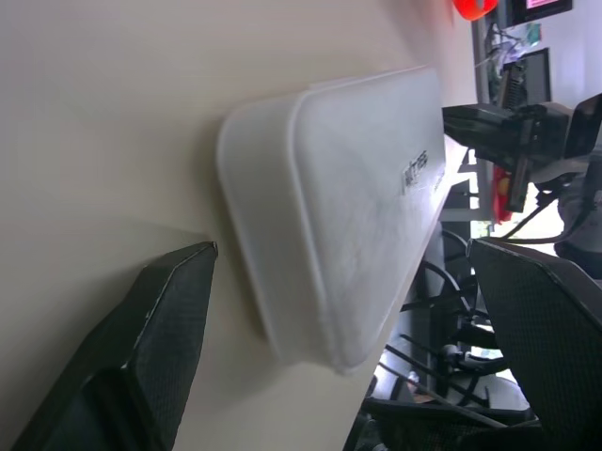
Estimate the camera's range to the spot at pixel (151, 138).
0.090 m
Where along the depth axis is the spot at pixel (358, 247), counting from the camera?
0.107 m
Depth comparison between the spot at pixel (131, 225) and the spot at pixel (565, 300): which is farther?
The spot at pixel (131, 225)
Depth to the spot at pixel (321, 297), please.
0.094 m
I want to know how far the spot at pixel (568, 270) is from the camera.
0.069 m
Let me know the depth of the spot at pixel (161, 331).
0.065 m
